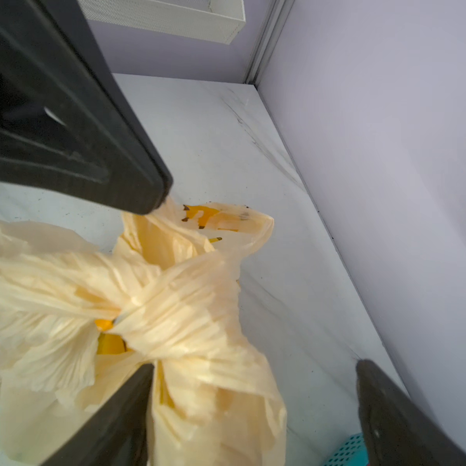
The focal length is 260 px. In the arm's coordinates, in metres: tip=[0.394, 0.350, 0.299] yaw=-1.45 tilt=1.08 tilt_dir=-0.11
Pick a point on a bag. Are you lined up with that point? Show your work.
Bag: pixel (16, 295)
Spot straight below the gripper: (160, 394)
Offset right in the picture ≈ -0.080 m
Offset up in the picture ≈ 0.021 m
Picture right, in the arm's axes = (cos(yaw), sin(yaw)) = (cos(-1.45), sin(-1.45)) = (0.121, -0.993)
Picture up, in the arm's axes = (-sin(yaw), cos(yaw)) = (0.993, 0.121)
Move = offset right × picture right + offset up × picture up = -0.080 × (0.121, -0.993) + 0.021 × (0.993, 0.121) = (0.011, 0.082) m
New position = tip + move = (0.394, 0.350) + (0.011, 0.082) = (0.405, 0.432) m
Length of the move = √(0.011² + 0.082²) = 0.083 m
Lined up (within 0.02 m)? 0.083 ≥ 0.02, so no
